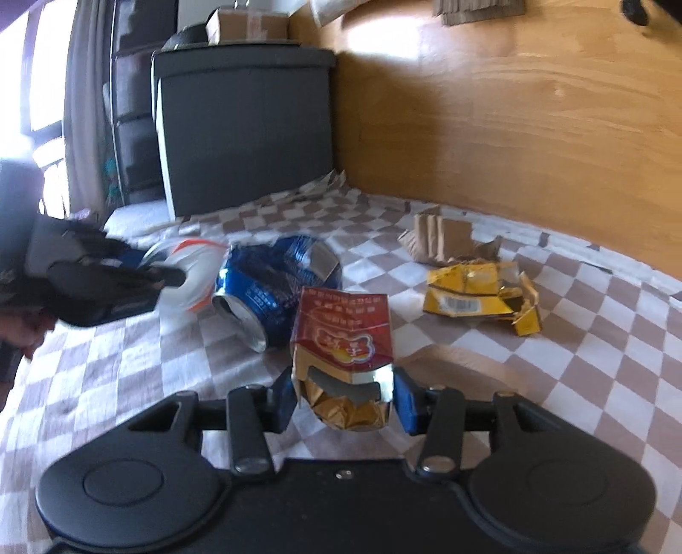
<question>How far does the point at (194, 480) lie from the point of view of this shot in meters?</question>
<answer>0.047</answer>
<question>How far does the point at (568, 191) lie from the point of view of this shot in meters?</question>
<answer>0.293</answer>
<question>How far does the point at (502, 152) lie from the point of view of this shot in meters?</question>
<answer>0.350</answer>
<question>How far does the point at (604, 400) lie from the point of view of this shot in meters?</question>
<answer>0.147</answer>
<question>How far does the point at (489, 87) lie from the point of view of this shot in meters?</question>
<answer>0.322</answer>
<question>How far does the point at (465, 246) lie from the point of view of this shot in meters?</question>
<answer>0.290</answer>
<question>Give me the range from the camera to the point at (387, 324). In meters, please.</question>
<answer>0.157</answer>
